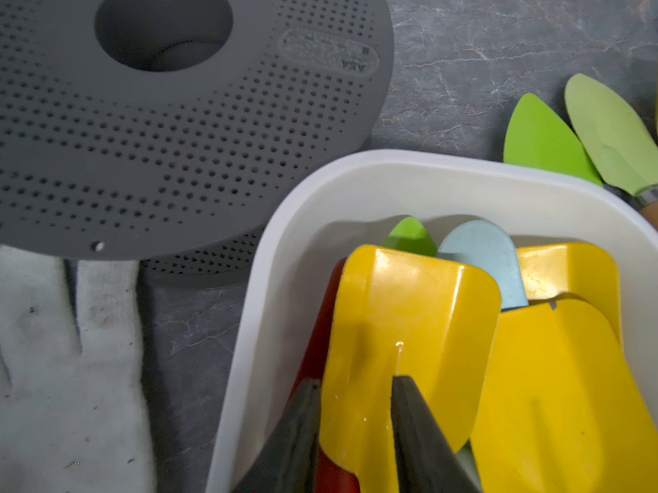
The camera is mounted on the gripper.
Q: Checking: how far is the grey perforated disc located at (x=124, y=149) from my camera right now?
A: ~0.101 metres
Q: Next: depth of the white glove located at (x=38, y=362) minus depth of the storage box located at (x=381, y=171).
A: ~0.035 metres
Q: Say how much deeper the blue blade located at (x=483, y=256) sits than the surface at (x=294, y=202).
A: ~0.024 metres
Q: Depth to the yellow shovel located at (x=415, y=320), please.
A: ~0.109 metres
Q: How far does the camera sit from the surface at (x=151, y=210)?
A: ~0.096 metres
Q: Given the surface at (x=315, y=469) and the surface at (x=592, y=323), return the one closer to the camera.
A: The surface at (x=315, y=469)
Q: Between the surface at (x=470, y=178) and the surface at (x=254, y=355), which is further from where the shot was taken?
A: The surface at (x=470, y=178)
Q: What's the z-distance of the surface at (x=72, y=169) from the camera?
A: ~0.098 metres
